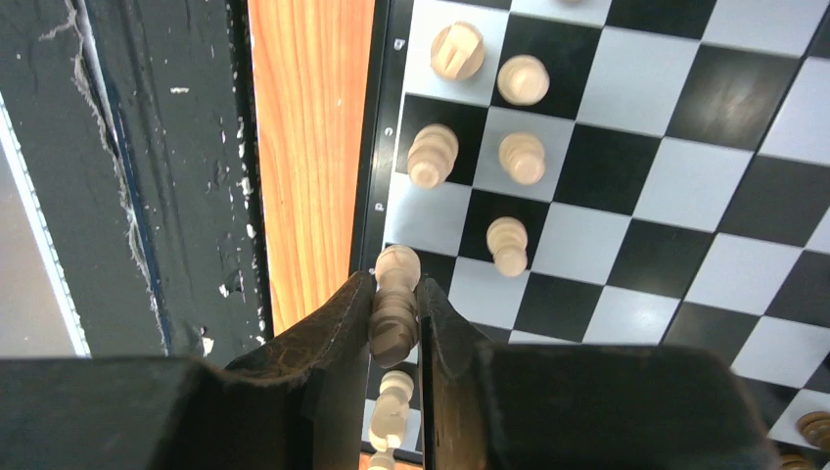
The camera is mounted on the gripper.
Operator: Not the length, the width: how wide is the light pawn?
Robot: Maybe 1.5 cm.
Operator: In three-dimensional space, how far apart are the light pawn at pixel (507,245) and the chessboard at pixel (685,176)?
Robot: Approximately 7.1 cm.
